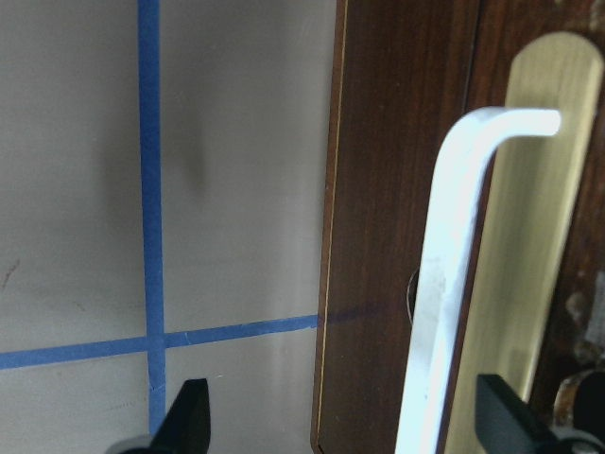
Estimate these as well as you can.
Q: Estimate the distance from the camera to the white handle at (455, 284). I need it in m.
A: 0.127 m
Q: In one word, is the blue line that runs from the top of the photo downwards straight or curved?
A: Straight
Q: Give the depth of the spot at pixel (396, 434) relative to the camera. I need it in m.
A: 0.229 m
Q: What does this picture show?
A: A wrist or gripper camera looks at a dark brown wooden panel with a white handle and a brass-coloured plate, next to a grey surface marked with blue lines.
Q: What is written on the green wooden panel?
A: The wooden panel is dark brown, not green, and no writing can be seen on it.
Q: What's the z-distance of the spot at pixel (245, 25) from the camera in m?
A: 0.237 m
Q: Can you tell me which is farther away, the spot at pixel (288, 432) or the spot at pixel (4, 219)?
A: the spot at pixel (288, 432)
